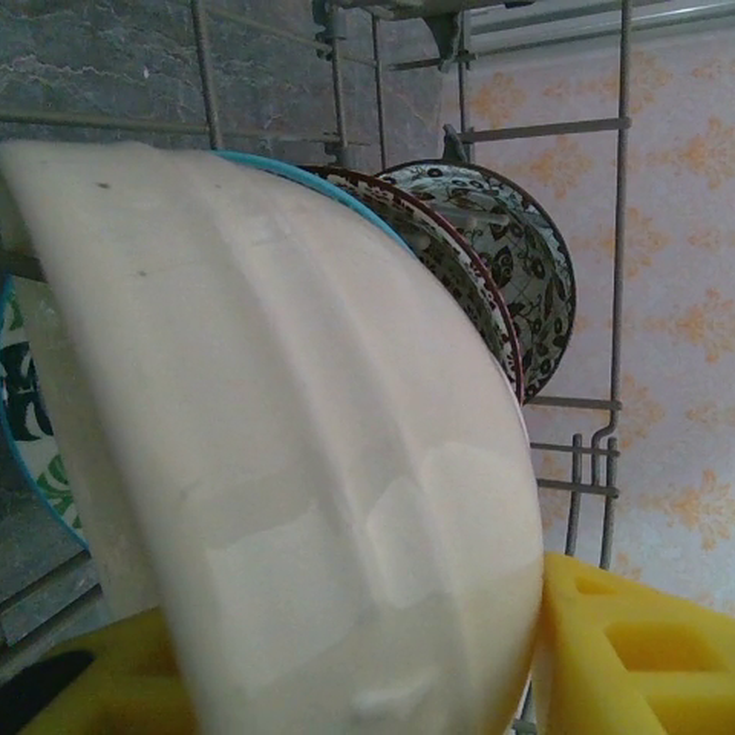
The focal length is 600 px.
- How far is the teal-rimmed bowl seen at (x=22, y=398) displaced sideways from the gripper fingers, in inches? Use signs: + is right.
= -4
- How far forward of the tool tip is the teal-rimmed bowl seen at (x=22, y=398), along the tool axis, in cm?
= 7
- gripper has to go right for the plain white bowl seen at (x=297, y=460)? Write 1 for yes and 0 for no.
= 0
